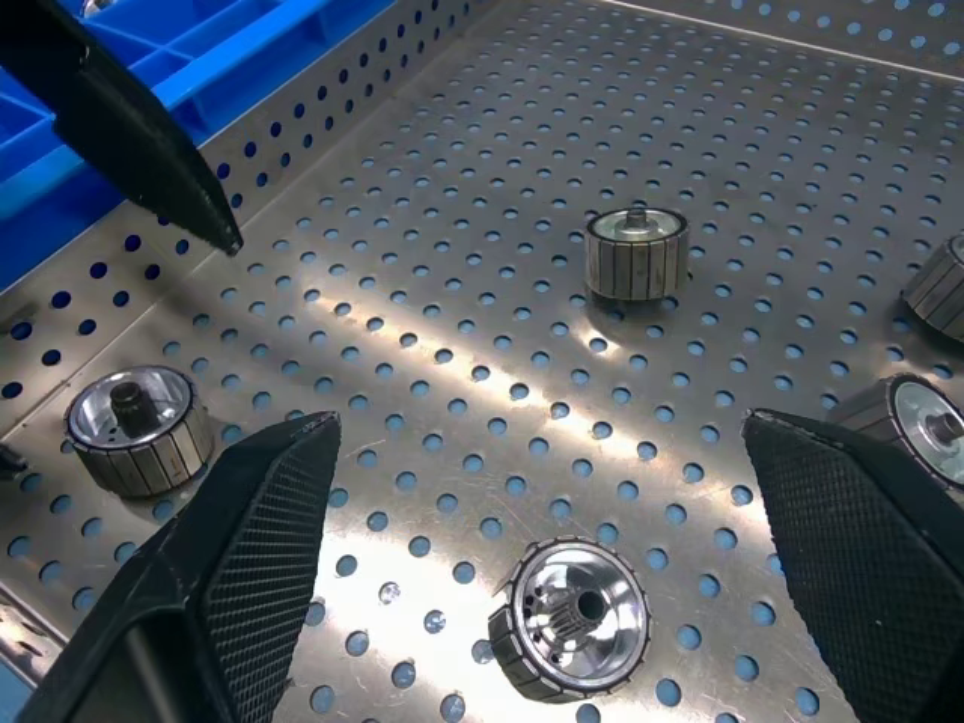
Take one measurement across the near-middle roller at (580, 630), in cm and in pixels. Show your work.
True size ≈ 3.7 cm
Edges: (505, 591), (638, 660)
Apparent size = √((638 - 505)² + (660 - 591)²) = 150 px
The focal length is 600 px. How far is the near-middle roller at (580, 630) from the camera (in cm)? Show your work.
Depth = focal length · true size / apparent size = 600 · 3.7 / 150 = 14.8 cm
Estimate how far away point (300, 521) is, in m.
0.084
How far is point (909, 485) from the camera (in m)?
0.070
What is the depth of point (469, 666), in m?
0.168
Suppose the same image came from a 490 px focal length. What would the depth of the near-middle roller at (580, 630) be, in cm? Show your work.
Depth = focal length · true size / apparent size = 490 · 3.7 / 150 = 12.1 cm
